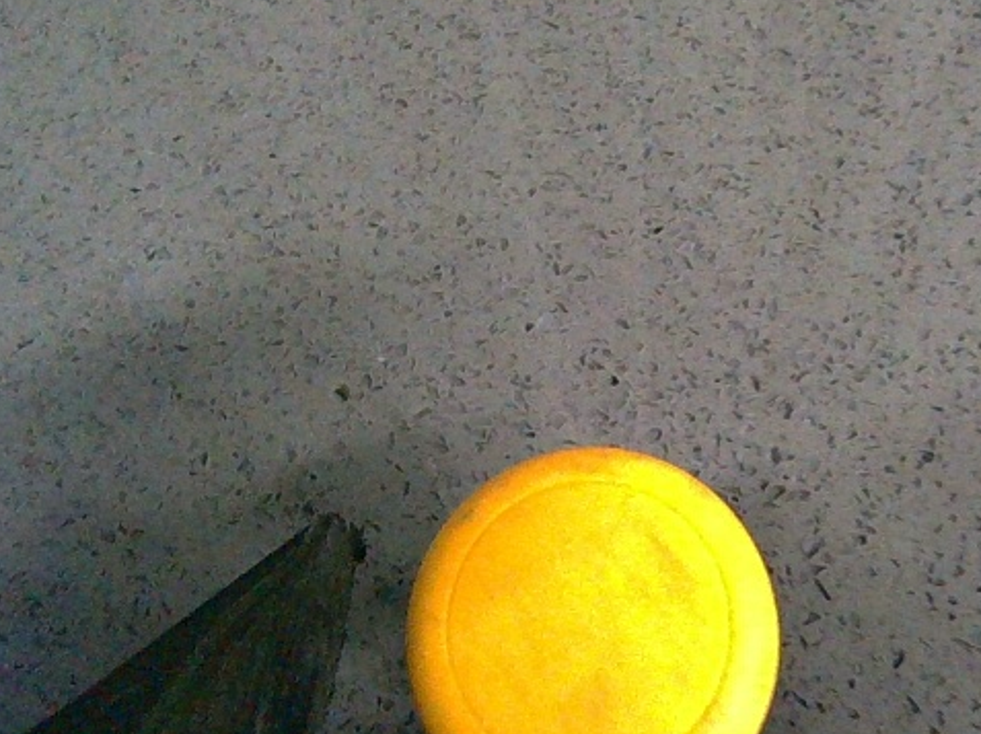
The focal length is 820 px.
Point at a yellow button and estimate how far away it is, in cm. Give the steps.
Position in the image: (595, 642)
Endpoints: (408, 644), (778, 644)
Size in pixels = 778 - 408 = 370 px
Physical size: about 3.6 cm
Distance from the camera = focal length * physical size / size in pixels = 820 * 3.6 / 370 = 8.0 cm
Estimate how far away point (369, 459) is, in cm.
16.5
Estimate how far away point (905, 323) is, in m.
0.17
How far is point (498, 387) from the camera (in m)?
0.17
